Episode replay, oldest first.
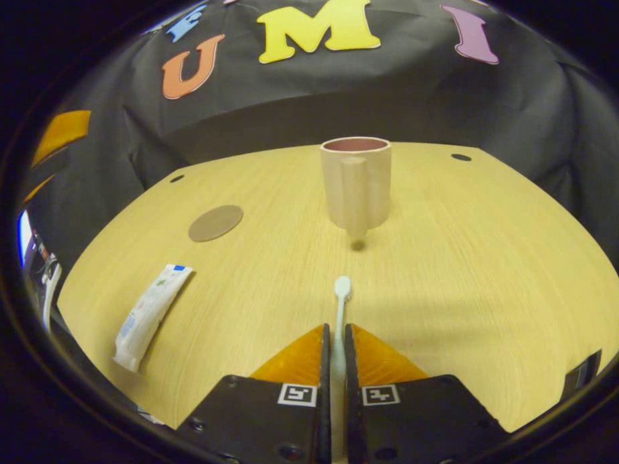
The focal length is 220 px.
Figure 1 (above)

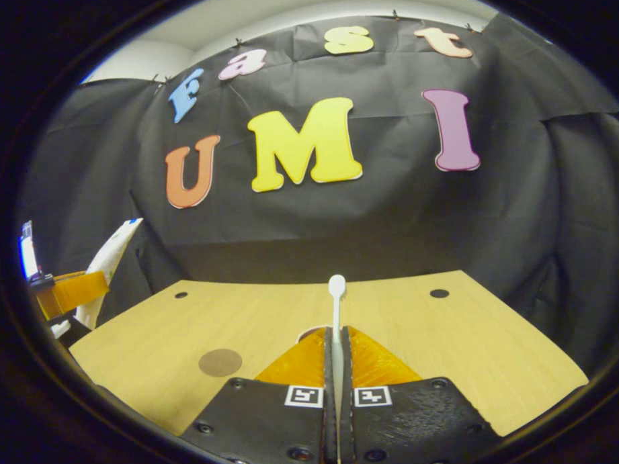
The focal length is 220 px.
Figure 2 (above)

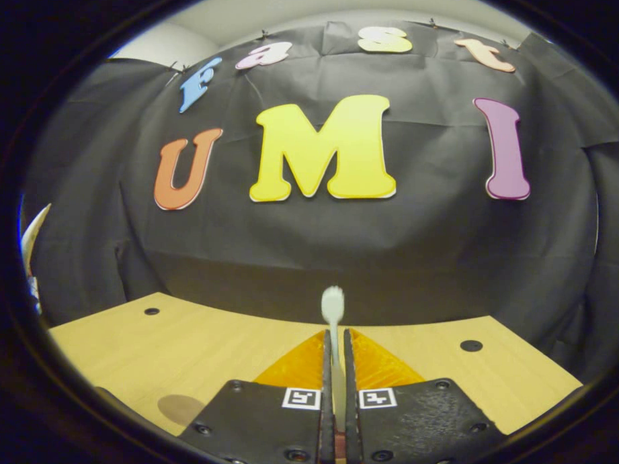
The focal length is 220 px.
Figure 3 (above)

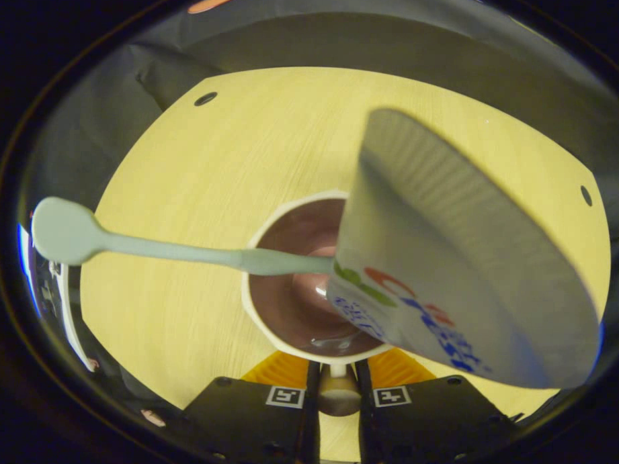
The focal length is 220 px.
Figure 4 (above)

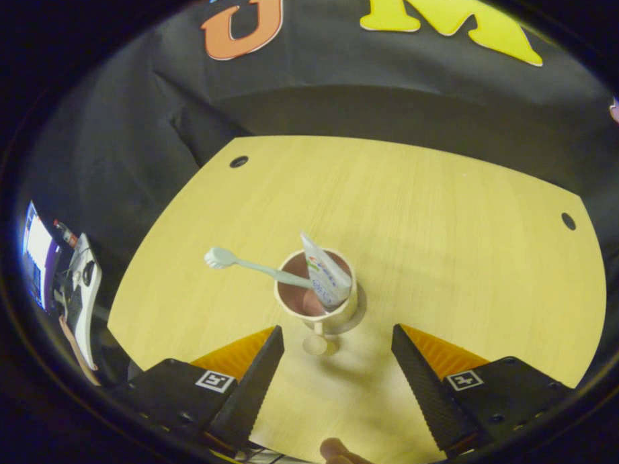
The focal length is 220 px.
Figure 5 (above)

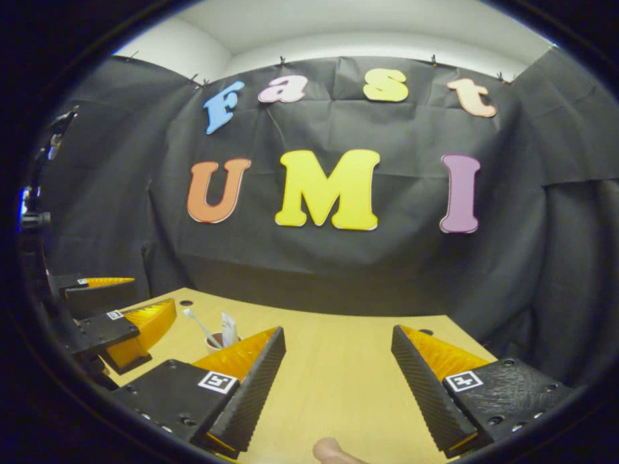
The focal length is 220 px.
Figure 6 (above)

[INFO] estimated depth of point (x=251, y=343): 5 inches.
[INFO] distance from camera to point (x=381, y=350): 19 inches.
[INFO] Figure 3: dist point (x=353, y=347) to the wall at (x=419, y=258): 15 inches.
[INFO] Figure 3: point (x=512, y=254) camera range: 14 inches.
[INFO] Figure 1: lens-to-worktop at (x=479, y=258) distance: 7 inches.
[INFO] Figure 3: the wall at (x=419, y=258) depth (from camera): 17 inches.
